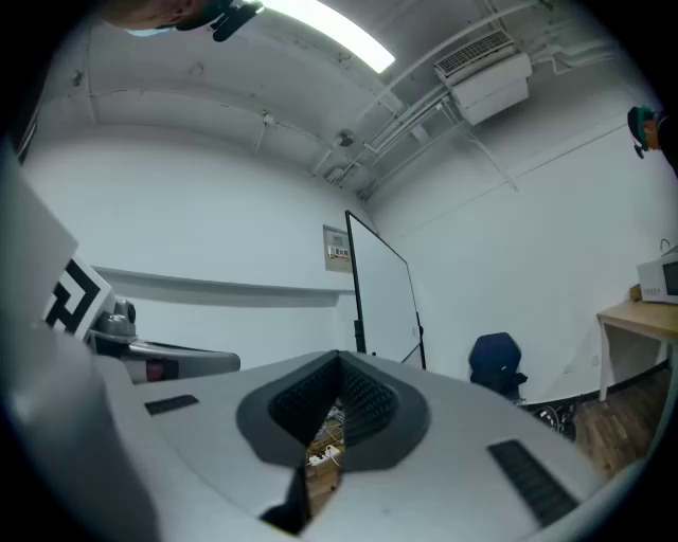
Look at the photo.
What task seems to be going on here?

Unclear; the gripper isn't visibly holding anything.

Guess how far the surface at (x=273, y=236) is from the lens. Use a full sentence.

The picture puts the surface at (x=273, y=236) at a depth of 1.33 metres.

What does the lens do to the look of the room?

It bends straight lines, like a fisheye.

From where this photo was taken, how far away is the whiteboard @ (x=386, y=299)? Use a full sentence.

Seen from the camera, the whiteboard @ (x=386, y=299) lies at a depth of 0.94 metres.

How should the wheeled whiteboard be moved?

Roll it slowly by its frame.

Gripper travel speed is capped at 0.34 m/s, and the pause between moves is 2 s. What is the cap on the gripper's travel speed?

The gripper's travel speed is capped at 0.34 m/s.

